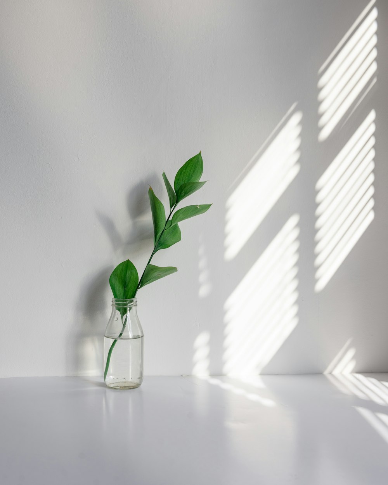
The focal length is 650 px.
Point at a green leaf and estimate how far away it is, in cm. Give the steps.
Pixel: (156, 214)
Opposite edges: (151, 187), (155, 243)
Apparent span = sqrt((155 - 151)^2 + (243 - 187)^2) = 56 px
Actual span: about 8.8 cm
Depth = focal length * actual span / apparent span = 650 * 8.8 / 56 = 102.1 cm
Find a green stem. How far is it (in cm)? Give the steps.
Pixel: (137, 288)
Opposite edges: (104, 380), (176, 203)
Apparent span = sqrt((176 - 104)^2 + (380 - 203)^2) = 191 px
Actual span: about 29.6 cm
Depth = focal length * actual span / apparent span = 650 * 29.6 / 191 = 100.7 cm
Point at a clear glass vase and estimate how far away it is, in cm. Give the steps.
Pixel: (123, 347)
Opposite edges: (122, 388), (124, 299)
Apparent span = sqrt((124 - 122)^2 + (388 - 299)^2) = 89 px
Actual span: about 13.9 cm
Depth = focal length * actual span / apparent span = 650 * 13.9 / 89 = 101.5 cm
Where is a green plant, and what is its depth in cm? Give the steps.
Pixel: (162, 235)
Opposite edges: (104, 378), (201, 155)
Apparent span = sqrt((201 - 104)^2 + (378 - 155)^2) = 243 px
Actual span: about 38.1 cm
Depth = focal length * actual span / apparent span = 650 * 38.1 / 243 = 101.9 cm
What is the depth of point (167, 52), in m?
1.05
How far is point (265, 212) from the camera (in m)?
1.09
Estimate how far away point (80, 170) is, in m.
1.04
